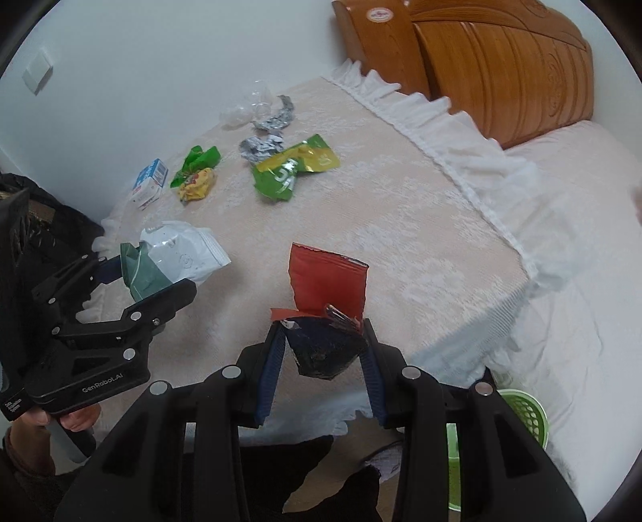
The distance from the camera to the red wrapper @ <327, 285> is 0.116 m.
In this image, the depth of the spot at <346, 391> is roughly 0.165 m.
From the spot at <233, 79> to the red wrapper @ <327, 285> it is 0.544 m.
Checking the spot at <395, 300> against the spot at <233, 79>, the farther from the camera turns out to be the spot at <233, 79>.
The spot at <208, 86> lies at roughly 0.397 m from the camera.
